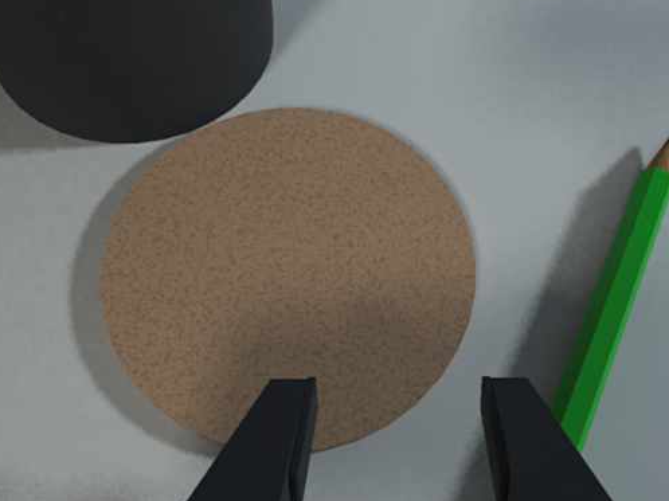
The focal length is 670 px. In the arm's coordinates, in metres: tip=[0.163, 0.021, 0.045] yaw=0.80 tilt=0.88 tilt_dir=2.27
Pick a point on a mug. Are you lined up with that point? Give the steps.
Mug: at (125, 8)
Spot straight below the gripper: (382, 420)
Gap right in the picture: about -0.060 m
Gap up in the picture: about 0.076 m
Picture right, in the arm's axes = (cos(yaw), sin(yaw)) = (cos(0.80), sin(0.80)) = (0.697, 0.717)
Picture up, in the arm's axes = (-sin(yaw), cos(yaw)) = (-0.717, 0.697)
Move = gap right * picture right + gap up * picture up = -0.060 * (0.697, 0.717) + 0.076 * (-0.717, 0.697) = (-0.096, 0.010) m
Target = tip + move = (0.163, 0.021) + (-0.096, 0.010) = (0.067, 0.031) m
Length of the move = sqrt((-0.096)^2 + 0.010^2) = 0.097 m
Lined up (within 0.02 m)? 0.097 >= 0.02, so no
